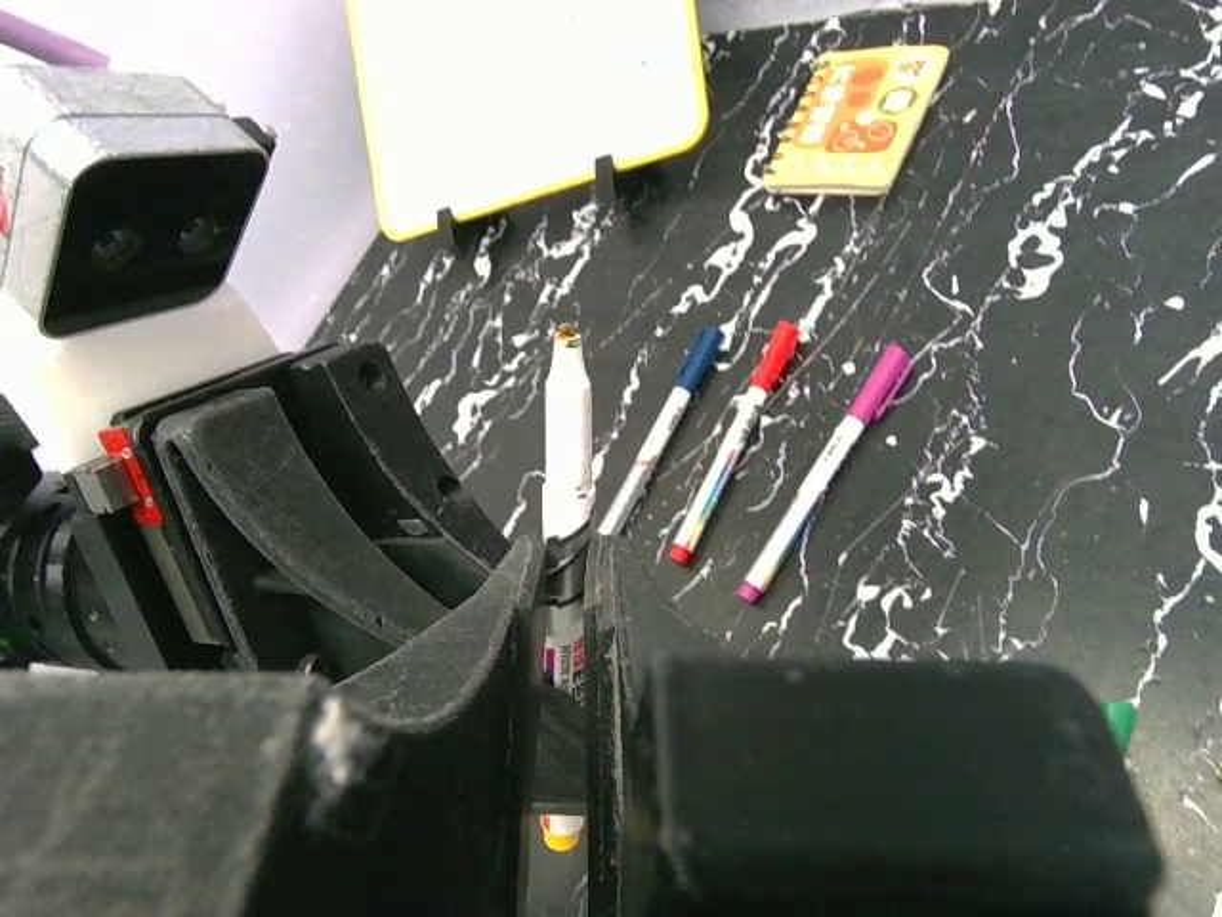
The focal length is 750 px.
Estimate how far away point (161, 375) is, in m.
0.155
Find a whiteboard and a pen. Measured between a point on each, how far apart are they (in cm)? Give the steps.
Whiteboard: pixel (493, 100), depth ≈ 55.5 cm
Pen: pixel (875, 396), depth ≈ 35.3 cm
Difference across the image ≈ 31.9 cm
Depth difference = 55.5 − 35.3 = 20.2 cm
Total distance = √(difference across the image² + depth difference²) = √(31.9² + 20.2²) = 37.8 cm
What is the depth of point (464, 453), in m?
0.502
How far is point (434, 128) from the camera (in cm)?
58.6
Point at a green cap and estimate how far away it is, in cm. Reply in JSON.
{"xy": [1121, 715], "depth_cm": 3.3}
